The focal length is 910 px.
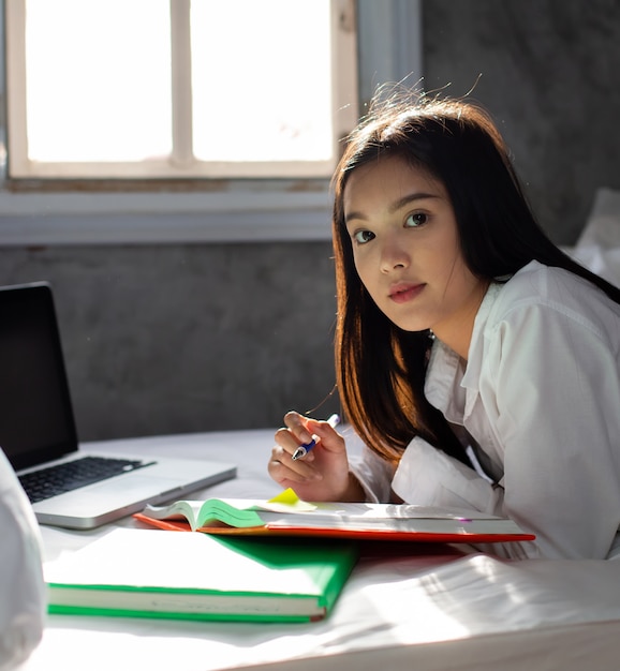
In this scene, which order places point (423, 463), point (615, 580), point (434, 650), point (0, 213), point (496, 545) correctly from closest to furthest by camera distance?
point (434, 650)
point (615, 580)
point (496, 545)
point (423, 463)
point (0, 213)

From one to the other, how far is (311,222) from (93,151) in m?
0.54

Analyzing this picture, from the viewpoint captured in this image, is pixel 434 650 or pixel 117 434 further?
pixel 117 434

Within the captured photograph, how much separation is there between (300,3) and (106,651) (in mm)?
1867

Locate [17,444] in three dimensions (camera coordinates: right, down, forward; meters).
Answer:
(-0.45, 0.17, 1.41)

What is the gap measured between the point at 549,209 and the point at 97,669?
1.97 meters

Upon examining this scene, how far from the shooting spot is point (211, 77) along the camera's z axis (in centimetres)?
219

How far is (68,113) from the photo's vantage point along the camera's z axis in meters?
2.12

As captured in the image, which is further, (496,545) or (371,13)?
(371,13)

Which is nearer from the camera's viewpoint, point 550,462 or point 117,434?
point 550,462

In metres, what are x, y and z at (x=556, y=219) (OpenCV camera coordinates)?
(0.64, -0.30, 2.38)

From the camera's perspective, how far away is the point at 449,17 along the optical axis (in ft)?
7.45

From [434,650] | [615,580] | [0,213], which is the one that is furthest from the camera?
[0,213]

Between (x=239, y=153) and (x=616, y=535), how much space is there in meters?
1.47

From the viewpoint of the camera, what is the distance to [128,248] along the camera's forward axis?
2.11 metres

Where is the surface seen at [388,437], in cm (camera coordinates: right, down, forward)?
(12, 15, 138)

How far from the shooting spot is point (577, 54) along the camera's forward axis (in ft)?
7.77

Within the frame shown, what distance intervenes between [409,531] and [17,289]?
2.92 ft

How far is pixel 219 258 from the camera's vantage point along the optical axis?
2180 millimetres

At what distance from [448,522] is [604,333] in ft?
1.03

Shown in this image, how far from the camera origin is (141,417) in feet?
7.13

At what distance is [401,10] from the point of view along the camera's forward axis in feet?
7.20

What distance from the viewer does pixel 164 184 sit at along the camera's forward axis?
2.12 metres
